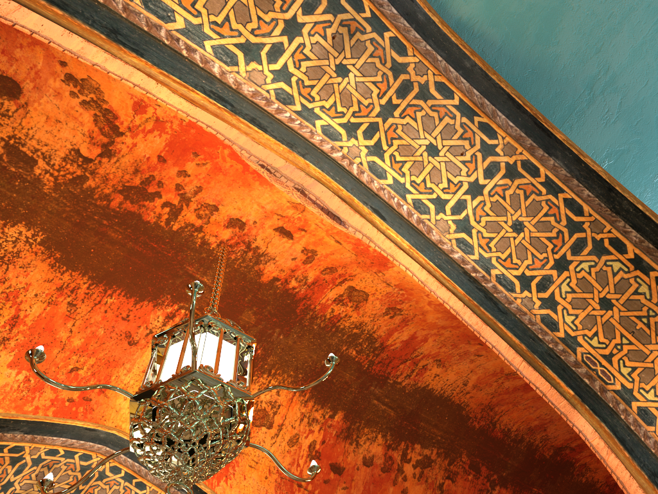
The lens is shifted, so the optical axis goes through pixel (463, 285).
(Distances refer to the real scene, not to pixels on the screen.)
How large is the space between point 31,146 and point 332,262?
201 centimetres

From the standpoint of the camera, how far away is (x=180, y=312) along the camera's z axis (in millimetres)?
4029

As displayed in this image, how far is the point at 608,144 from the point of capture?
12.3ft

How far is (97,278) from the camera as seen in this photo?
3.73 m

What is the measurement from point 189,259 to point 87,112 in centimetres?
113

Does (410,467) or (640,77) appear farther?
(410,467)

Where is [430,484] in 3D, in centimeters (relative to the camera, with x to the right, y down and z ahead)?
(-26, 189, 524)

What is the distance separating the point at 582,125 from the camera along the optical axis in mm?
3642

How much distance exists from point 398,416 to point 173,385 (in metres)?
3.14

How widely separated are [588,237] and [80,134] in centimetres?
325

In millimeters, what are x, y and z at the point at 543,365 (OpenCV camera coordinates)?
(504, 474, 3295)

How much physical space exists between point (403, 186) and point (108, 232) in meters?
2.13

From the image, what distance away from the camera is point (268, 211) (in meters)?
3.88

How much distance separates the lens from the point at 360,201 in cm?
328

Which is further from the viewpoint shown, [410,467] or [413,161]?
[410,467]

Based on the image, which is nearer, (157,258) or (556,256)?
(556,256)

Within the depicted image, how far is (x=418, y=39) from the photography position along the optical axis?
9.96 feet

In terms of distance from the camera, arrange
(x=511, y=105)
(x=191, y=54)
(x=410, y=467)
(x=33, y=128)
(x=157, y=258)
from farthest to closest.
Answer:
(x=410, y=467) → (x=157, y=258) → (x=33, y=128) → (x=511, y=105) → (x=191, y=54)

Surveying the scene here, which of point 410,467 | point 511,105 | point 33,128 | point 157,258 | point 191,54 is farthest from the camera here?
point 410,467

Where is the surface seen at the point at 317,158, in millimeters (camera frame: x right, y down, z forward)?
(-836, -734, 3147)

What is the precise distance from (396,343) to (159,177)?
2275 mm

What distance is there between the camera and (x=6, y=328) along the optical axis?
3.32 metres

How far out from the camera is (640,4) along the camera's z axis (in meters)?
3.40
